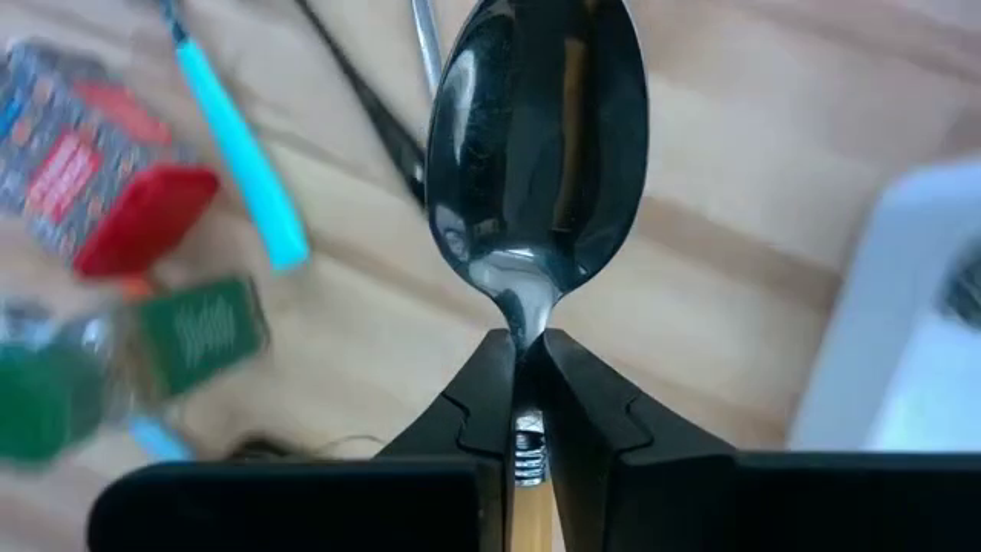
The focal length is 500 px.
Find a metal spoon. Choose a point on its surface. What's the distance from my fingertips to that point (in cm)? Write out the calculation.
Where the fingertips would meet: at (537, 359), depth ≈ 10.9 cm
Metal spoon: at (537, 163), depth ≈ 8.7 cm
Forward = object depth − fingertip depth = 8.7 − 10.9 = -2.2 cm
Right of the fingertips ≈ -0.2 cm
Down from the fingertips ≈ -3.8 cm
Distance = √(forward² + right² + down²) = √((-2.2)² + (-0.2)² + (-3.8)²) = 4.4 cm
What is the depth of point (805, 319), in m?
0.214
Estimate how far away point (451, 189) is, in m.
0.090
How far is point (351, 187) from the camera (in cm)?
23.4
